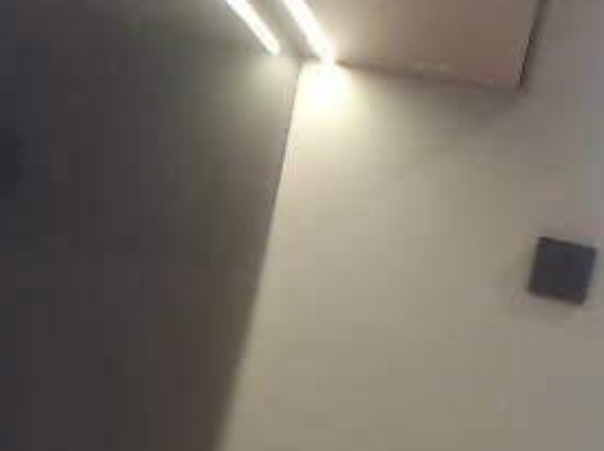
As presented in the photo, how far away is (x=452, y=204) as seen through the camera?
141.0cm

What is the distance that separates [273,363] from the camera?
1.450 metres

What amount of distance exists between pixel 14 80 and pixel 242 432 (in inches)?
32.51

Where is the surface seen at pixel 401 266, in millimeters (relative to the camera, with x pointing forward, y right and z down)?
(1421, 141, 58)

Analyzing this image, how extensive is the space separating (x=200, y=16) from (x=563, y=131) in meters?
0.568

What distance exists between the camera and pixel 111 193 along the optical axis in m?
0.938

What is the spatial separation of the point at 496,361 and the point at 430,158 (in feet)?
0.997

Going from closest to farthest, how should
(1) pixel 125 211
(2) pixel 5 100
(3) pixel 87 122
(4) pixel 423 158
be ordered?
(2) pixel 5 100 < (3) pixel 87 122 < (1) pixel 125 211 < (4) pixel 423 158

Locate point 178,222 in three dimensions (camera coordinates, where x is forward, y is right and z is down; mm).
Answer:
(1111, -132, -3)

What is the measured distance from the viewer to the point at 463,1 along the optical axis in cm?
102.1

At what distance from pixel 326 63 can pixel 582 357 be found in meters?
0.555

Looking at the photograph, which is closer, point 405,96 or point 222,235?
point 222,235

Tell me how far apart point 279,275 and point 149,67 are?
539 mm

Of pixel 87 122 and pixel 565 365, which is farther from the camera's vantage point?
pixel 565 365

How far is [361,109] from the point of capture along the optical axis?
4.731ft

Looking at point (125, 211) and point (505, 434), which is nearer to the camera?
point (125, 211)

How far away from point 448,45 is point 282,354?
0.511 metres

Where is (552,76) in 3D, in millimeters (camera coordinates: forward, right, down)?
(1387, 349, -210)

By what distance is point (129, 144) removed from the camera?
0.961 meters

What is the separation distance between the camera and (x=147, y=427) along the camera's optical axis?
1147 millimetres

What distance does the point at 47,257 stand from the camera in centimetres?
83.4

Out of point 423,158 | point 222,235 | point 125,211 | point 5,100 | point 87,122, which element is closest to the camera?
point 5,100

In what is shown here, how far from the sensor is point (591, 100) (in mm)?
1374
